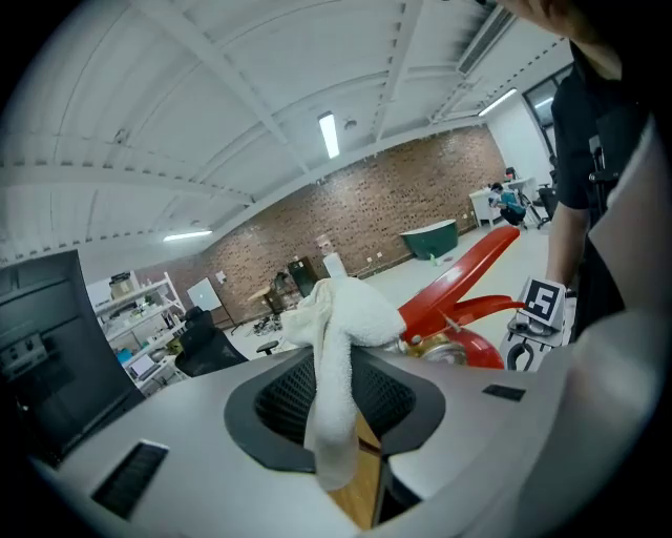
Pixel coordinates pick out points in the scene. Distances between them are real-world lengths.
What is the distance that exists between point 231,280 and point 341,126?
4232 millimetres

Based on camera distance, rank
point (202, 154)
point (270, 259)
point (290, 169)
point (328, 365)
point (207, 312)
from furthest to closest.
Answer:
point (270, 259) → point (290, 169) → point (207, 312) → point (202, 154) → point (328, 365)

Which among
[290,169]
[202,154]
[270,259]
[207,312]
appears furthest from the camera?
[270,259]

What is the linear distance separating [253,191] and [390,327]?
386.6 centimetres

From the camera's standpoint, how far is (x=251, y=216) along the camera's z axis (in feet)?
11.26

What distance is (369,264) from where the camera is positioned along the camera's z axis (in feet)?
11.49

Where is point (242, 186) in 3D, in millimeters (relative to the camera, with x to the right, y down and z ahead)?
(-1733, -1513, 2702)

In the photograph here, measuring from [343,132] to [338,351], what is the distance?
3.33 m

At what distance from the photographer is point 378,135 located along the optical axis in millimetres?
2589

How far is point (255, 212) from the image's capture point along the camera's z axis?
3.39 m

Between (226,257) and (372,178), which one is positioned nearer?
(372,178)

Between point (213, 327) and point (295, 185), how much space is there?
3069 millimetres

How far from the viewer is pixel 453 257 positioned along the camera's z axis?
8.159 feet

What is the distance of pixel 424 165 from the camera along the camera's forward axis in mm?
2924

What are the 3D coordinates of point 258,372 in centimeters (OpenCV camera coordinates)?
(-3.4, 5.3, 6.4)

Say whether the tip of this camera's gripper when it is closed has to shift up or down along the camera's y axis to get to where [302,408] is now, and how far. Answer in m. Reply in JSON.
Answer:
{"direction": "down", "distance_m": 0.035}

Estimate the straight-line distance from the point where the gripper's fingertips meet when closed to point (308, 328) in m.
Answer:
0.03

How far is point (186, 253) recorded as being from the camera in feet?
10.84

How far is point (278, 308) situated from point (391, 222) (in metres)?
3.28

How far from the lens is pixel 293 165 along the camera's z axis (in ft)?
9.25

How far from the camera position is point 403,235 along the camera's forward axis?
10.266 feet

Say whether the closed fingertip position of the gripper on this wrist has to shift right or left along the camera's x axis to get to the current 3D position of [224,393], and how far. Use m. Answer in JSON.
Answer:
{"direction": "left", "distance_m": 0.050}

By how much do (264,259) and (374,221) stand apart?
105.40 inches

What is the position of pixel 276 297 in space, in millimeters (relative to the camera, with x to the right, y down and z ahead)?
(-1270, 822, 3601)

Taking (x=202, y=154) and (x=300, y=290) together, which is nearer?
(x=202, y=154)

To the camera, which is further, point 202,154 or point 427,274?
point 427,274

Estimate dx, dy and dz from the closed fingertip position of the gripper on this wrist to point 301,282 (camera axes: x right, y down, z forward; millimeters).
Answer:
(-609, 345, 3190)
